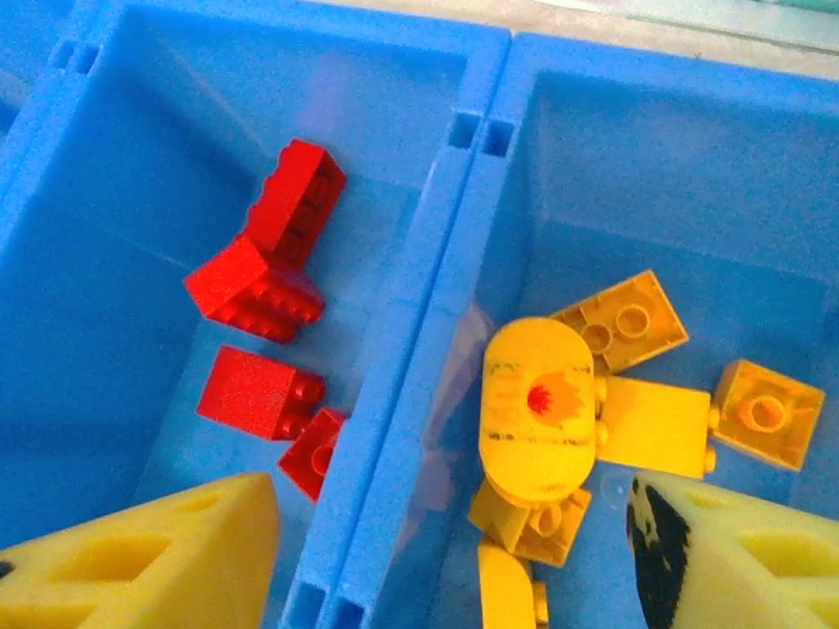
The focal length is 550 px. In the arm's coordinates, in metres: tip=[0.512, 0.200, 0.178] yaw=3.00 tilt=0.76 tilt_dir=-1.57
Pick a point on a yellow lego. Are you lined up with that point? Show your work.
Yellow lego: at (768, 410)
Spot straight below the gripper: (487, 482)
Gap right in the picture: about 0.106 m
Gap up in the picture: about 0.025 m
Picture right, in the arm's axes = (cos(yaw), sin(yaw)) = (cos(3.00), sin(3.00)) = (-0.990, 0.141)
Picture up, in the arm's axes = (-sin(yaw), cos(yaw)) = (-0.141, -0.990)
Move = gap right * picture right + gap up * picture up = 0.106 * (-0.990, 0.141) + 0.025 * (-0.141, -0.990) = (-0.108, -0.010) m
Goal = tip + move = (0.512, 0.200) + (-0.108, -0.010) = (0.404, 0.190) m
Distance to move = sqrt((-0.108)^2 + (-0.010)^2) = 0.108 m
Lined up (within 0.02 m)? 0.108 >= 0.02, so no
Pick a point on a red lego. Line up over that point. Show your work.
Red lego: at (267, 398)
Spot straight below the gripper: (487, 482)
Gap right in the picture: about -0.095 m
Gap up in the picture: about 0.033 m
Picture right, in the arm's axes = (cos(yaw), sin(yaw)) = (cos(3.00), sin(3.00)) = (-0.990, 0.141)
Picture up, in the arm's axes = (-sin(yaw), cos(yaw)) = (-0.141, -0.990)
Move = gap right * picture right + gap up * picture up = -0.095 * (-0.990, 0.141) + 0.033 * (-0.141, -0.990) = (0.089, -0.046) m
Goal = tip + move = (0.512, 0.200) + (0.089, -0.046) = (0.601, 0.154) m
Distance to move = sqrt(0.089^2 + (-0.046)^2) = 0.100 m
Lined up before the move (within 0.02 m)? 0.100 >= 0.02, so no
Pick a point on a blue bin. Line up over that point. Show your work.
Blue bin: at (744, 183)
Spot straight below the gripper: (487, 482)
Gap right in the picture: about 0.090 m
Gap up in the picture: about 0.097 m
Picture right, in the arm's axes = (cos(yaw), sin(yaw)) = (cos(3.00), sin(3.00)) = (-0.990, 0.141)
Picture up, in the arm's axes = (-sin(yaw), cos(yaw)) = (-0.141, -0.990)
Move = gap right * picture right + gap up * picture up = 0.090 * (-0.990, 0.141) + 0.097 * (-0.141, -0.990) = (-0.103, -0.083) m
Goal = tip + move = (0.512, 0.200) + (-0.103, -0.083) = (0.409, 0.117) m
Distance to move = sqrt((-0.103)^2 + (-0.083)^2) = 0.132 m
Lined up before the move (within 0.02 m)? 0.132 >= 0.02, so no
